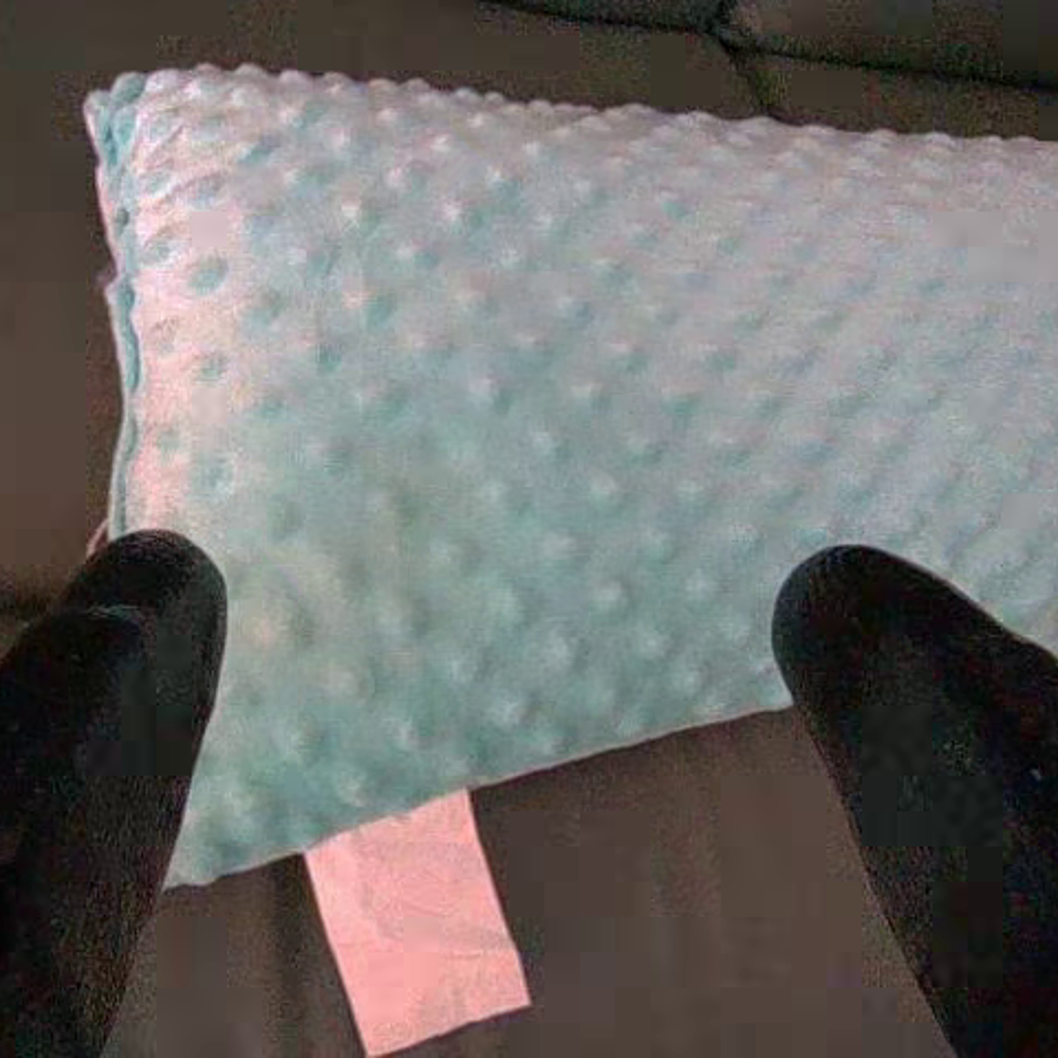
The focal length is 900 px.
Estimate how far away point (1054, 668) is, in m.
0.074
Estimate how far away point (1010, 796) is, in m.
0.065
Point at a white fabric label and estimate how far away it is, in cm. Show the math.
Pixel: (419, 929)
Edge pixels: (334, 953), (497, 899)
Apparent span = √((497 - 334)² + (953 - 899)²) = 172 px
Real span ≈ 4.6 cm
Distance from the camera = focal length × real span / apparent span = 900 × 4.6 / 172 = 24.1 cm
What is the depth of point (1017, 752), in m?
0.066
